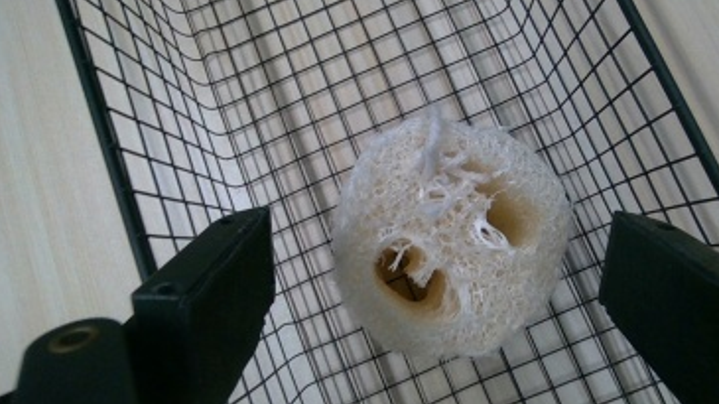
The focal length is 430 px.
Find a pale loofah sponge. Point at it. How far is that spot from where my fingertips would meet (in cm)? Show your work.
Where the fingertips would meet: pixel (429, 223), depth ~ 11.2 cm
Pale loofah sponge: pixel (452, 239), depth ~ 10.6 cm
Forward = object depth - fingertip depth = 10.6 - 11.2 = -0.6 cm
Right of the fingertips ~ 0.5 cm
Down from the fingertips ~ 0.4 cm
Distance = sqrt(forward**2 + right**2 + down**2) = sqrt((-0.6)**2 + 0.5**2 + 0.4**2) = 0.9 cm
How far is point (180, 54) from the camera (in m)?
0.205
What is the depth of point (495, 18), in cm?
19.6
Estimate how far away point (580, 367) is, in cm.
17.6
